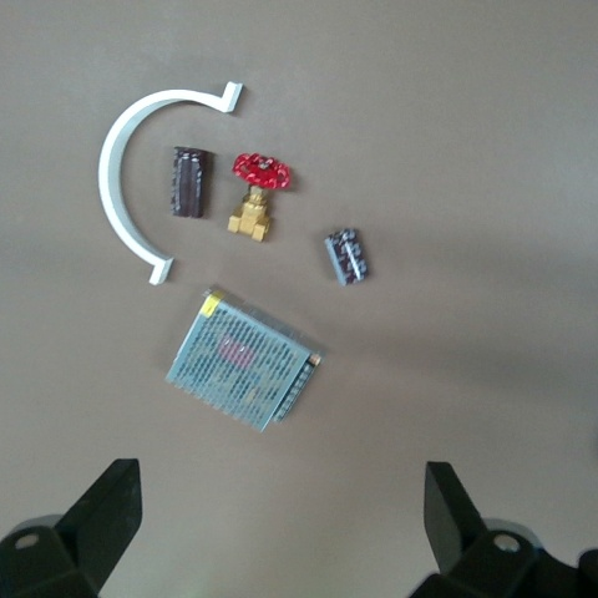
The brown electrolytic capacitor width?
Somewhere near 2.8cm.
